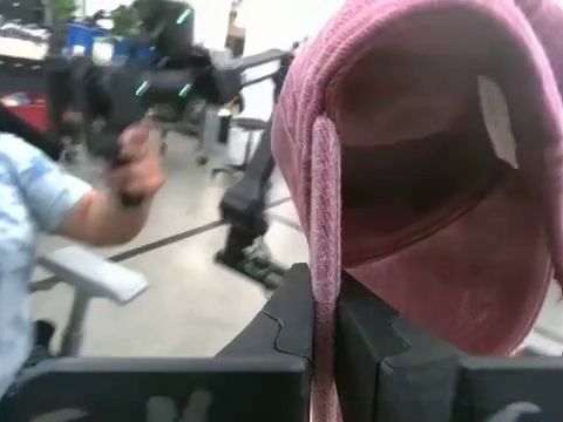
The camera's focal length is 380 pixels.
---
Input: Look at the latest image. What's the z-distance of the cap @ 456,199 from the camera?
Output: 147 millimeters.
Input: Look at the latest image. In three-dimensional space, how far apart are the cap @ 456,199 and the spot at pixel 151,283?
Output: 2084 millimeters.
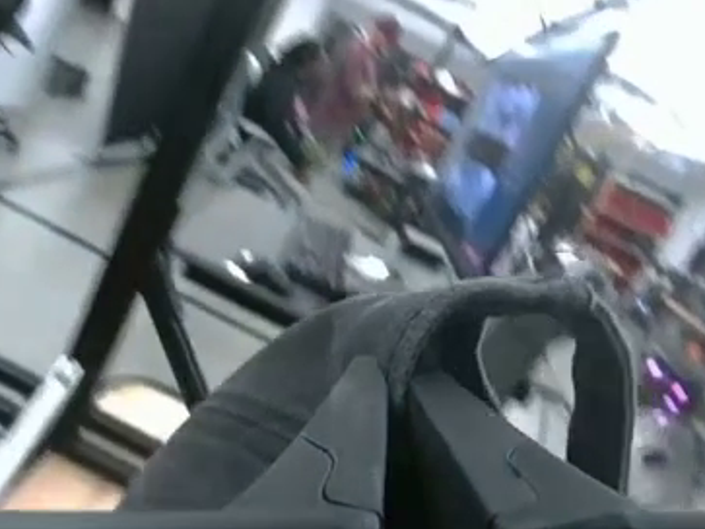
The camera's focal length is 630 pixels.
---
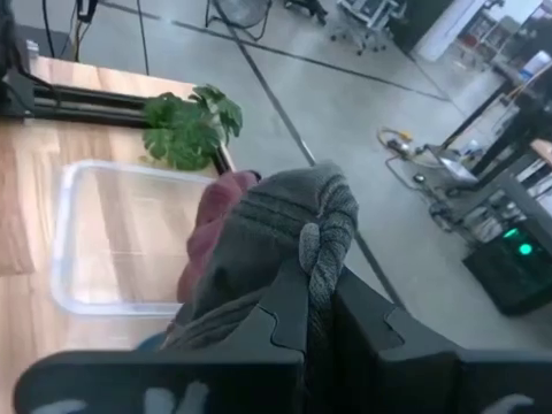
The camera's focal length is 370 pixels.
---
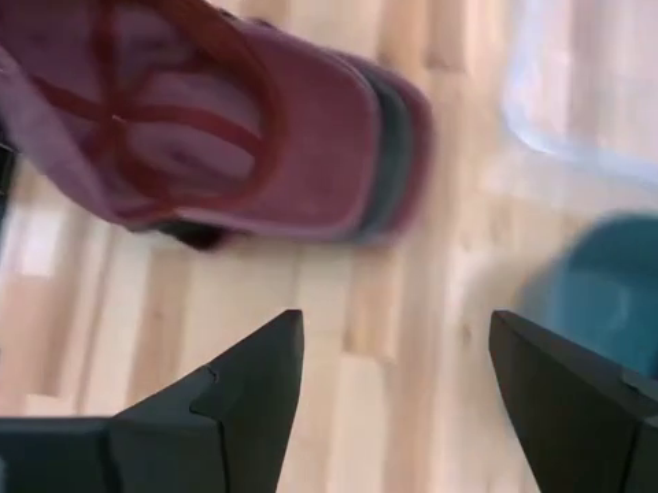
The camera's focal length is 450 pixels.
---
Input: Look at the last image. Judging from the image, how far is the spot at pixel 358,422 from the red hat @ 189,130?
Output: 269 millimeters.
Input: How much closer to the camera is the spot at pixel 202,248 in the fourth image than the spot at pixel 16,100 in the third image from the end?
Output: 3481 millimeters.
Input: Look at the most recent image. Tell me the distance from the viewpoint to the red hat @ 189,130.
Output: 352 millimeters.
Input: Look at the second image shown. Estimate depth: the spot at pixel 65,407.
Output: 602 millimeters.
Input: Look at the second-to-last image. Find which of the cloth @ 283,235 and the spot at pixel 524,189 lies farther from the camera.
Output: The spot at pixel 524,189.
